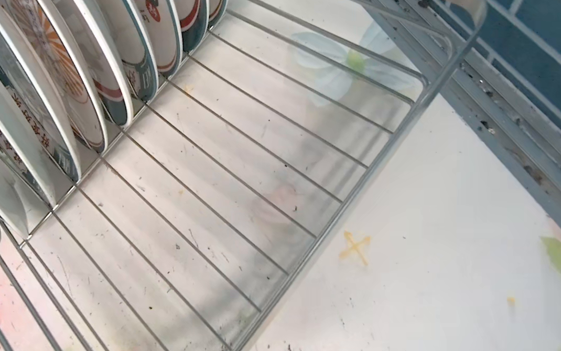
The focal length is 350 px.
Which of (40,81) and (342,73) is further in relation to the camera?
(342,73)

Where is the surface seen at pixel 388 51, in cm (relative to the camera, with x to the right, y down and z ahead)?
(9.2, -10.3, 33.4)

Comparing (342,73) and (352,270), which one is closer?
(352,270)

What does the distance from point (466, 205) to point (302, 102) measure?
0.146 m

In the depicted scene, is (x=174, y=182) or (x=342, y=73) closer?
(x=174, y=182)

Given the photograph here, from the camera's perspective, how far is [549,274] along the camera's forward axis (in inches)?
9.86

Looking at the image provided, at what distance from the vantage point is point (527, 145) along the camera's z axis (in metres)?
0.311

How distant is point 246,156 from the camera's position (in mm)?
308

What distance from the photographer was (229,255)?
27.7 centimetres

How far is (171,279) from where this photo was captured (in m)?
0.275

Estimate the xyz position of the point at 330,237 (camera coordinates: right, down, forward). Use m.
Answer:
(0.035, 0.044, 0.274)

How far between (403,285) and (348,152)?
3.99 inches

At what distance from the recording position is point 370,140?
30.1 cm

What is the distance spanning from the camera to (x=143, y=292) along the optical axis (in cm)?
27.3

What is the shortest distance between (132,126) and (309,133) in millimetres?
174

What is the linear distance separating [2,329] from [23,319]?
0.022 meters

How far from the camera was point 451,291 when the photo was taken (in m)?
0.252
